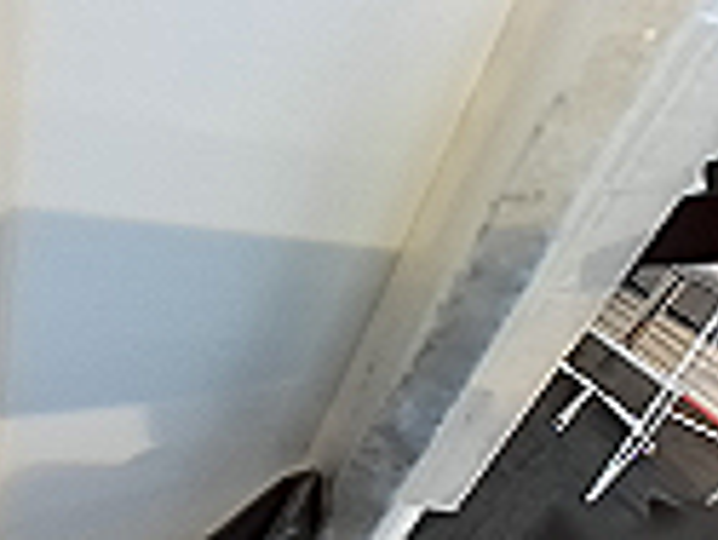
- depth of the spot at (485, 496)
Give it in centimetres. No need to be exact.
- 141 centimetres
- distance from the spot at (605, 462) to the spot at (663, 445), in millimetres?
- 361 millimetres
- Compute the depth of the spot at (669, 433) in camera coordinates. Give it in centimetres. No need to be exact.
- 196 centimetres
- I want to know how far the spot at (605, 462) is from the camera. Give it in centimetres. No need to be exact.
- 170 centimetres
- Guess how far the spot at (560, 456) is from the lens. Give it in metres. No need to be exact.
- 1.65 metres
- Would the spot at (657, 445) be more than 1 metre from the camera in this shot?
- yep
